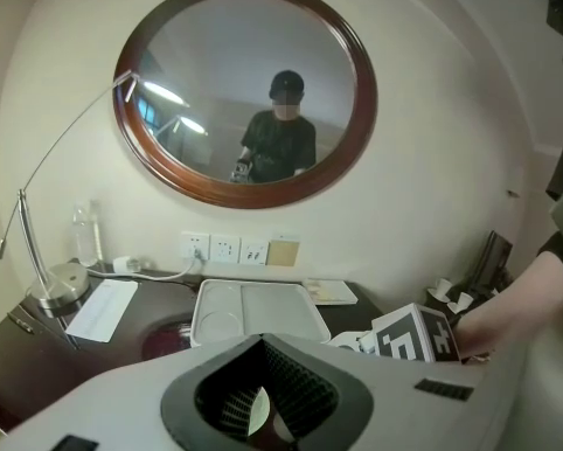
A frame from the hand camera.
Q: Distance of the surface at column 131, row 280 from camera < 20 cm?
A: Nope
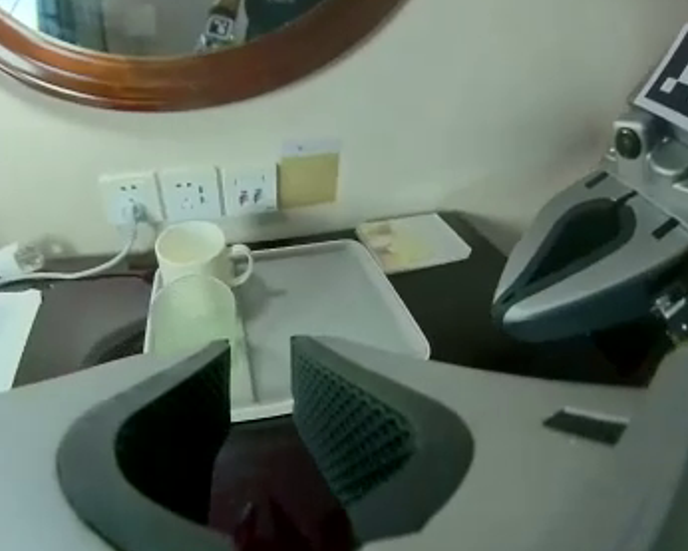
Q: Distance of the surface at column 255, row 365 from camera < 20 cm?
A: Nope
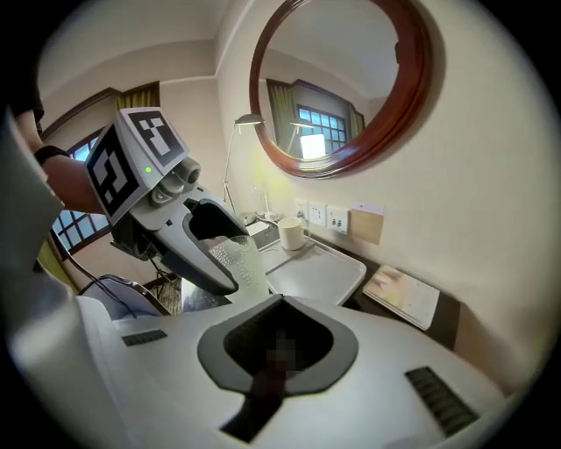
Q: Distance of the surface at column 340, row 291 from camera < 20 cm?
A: Nope
